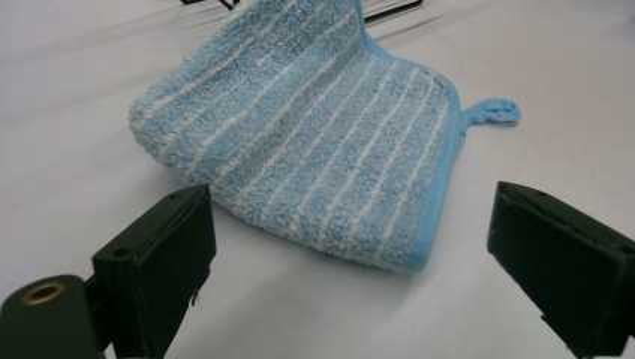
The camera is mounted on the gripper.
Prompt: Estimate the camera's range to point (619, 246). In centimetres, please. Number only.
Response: 6.1

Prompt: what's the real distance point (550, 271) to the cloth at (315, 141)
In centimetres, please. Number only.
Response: 12.0

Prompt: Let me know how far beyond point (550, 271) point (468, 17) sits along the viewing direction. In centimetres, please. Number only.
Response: 23.8

